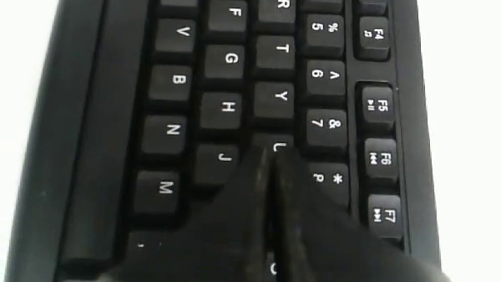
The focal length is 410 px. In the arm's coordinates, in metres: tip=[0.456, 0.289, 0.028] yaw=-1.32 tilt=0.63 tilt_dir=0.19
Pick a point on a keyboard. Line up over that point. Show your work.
Keyboard: at (225, 27)
Spot straight below the gripper: (267, 197)
Error right in the image ≈ -0.017 m
Error up in the image ≈ 0.061 m
Image right, in the arm's axes = (cos(yaw), sin(yaw)) = (cos(-1.32), sin(-1.32)) = (0.248, -0.969)
Image up, in the arm's axes = (-sin(yaw), cos(yaw)) = (0.969, 0.248)
Move = error right × image right + error up × image up = -0.017 × (0.248, -0.969) + 0.061 × (0.969, 0.248) = (0.055, 0.032) m
New position = tip + move = (0.456, 0.289) + (0.055, 0.032) = (0.511, 0.321) m
Length of the move = √(0.055² + 0.032²) = 0.064 m
Lined up already (within 0.02 m)? 0.064 ≥ 0.02, so no
